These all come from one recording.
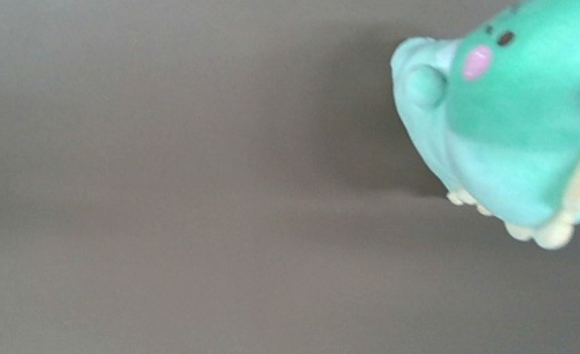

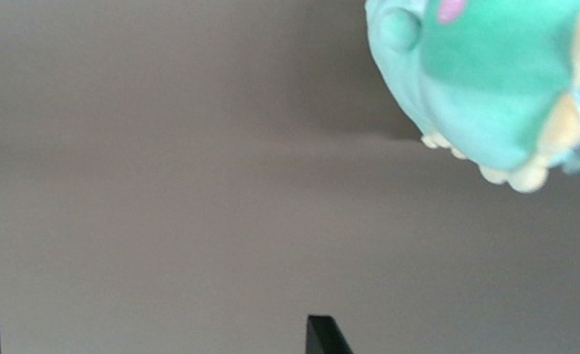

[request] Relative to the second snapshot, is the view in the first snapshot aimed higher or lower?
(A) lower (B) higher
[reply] B
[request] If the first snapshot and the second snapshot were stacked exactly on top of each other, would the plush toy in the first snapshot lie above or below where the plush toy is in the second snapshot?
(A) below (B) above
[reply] A
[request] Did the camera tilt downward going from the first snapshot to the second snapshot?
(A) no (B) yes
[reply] B
